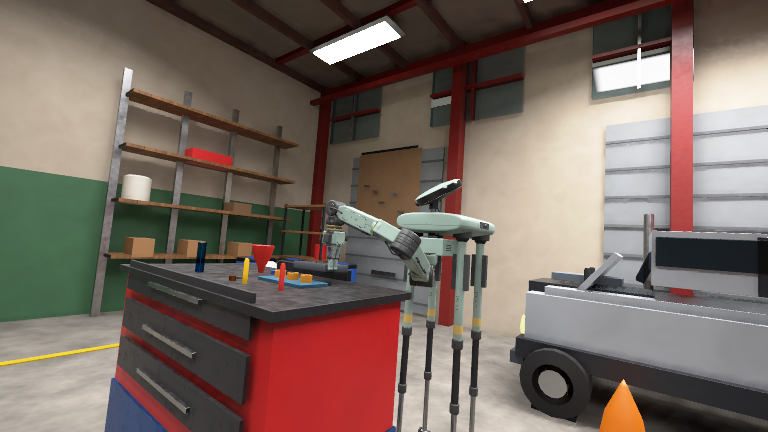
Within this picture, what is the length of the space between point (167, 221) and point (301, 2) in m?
3.499

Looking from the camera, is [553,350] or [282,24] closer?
[553,350]

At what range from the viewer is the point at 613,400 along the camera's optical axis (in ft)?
6.269

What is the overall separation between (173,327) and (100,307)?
3785 millimetres

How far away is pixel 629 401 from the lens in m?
1.864

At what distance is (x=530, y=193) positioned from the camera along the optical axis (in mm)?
4357

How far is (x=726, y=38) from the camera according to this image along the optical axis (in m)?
3.373

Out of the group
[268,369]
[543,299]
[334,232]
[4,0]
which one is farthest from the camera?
[4,0]

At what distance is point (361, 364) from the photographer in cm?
116.5

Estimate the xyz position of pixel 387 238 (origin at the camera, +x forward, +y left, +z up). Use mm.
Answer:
(1242, -13, -84)

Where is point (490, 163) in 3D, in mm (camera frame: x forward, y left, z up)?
(4727, -1515, 747)

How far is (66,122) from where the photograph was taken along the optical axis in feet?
12.473

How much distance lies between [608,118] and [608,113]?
2.40 inches

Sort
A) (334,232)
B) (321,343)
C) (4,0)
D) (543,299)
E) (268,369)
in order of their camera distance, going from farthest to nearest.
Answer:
(4,0) → (543,299) → (334,232) → (321,343) → (268,369)

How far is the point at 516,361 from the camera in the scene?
8.305ft

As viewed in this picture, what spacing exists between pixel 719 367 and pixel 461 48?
15.120ft

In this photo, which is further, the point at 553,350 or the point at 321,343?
the point at 553,350

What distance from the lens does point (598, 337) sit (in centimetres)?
225.9

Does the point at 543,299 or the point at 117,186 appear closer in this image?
the point at 543,299

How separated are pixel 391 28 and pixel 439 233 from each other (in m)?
3.866

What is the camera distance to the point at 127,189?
12.819ft

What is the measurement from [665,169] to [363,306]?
13.006ft

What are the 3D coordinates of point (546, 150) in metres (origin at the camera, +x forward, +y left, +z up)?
(4.294, -2.100, 0.846)
